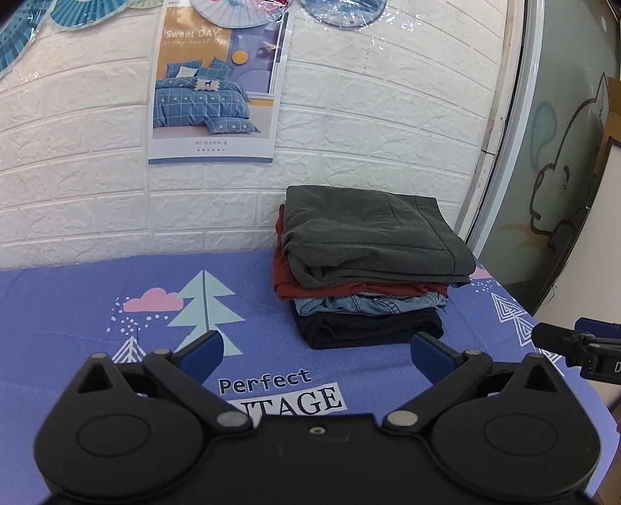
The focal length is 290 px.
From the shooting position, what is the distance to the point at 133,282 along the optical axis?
1.199 feet

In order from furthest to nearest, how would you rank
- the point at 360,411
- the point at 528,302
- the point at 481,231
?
1. the point at 528,302
2. the point at 481,231
3. the point at 360,411

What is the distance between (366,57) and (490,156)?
0.379 metres

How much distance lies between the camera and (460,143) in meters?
0.534

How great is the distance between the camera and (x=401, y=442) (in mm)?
52

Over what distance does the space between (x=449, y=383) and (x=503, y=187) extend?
28.07 inches

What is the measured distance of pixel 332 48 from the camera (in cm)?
36.0

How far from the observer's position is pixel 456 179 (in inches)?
23.06

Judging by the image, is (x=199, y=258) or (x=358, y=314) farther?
(x=199, y=258)

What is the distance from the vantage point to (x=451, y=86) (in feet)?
1.478

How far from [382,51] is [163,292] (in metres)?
0.517

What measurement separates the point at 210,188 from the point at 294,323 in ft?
0.849

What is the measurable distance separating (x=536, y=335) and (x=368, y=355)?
202 mm

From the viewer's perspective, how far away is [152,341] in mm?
296

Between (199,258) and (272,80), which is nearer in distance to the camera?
(272,80)

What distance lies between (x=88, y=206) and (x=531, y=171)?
1039 millimetres

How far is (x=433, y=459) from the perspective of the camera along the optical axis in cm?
4.6

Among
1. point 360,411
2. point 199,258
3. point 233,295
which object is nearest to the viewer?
point 360,411

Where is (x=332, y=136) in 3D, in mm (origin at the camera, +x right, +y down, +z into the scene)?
(24, -219, 453)

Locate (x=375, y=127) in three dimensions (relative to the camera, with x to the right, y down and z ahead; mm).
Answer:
(101, -247, 464)

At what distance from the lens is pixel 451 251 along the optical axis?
347 mm

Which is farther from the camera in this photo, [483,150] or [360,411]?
[483,150]

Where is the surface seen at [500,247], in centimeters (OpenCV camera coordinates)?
(55.7, -5.9, 75.3)
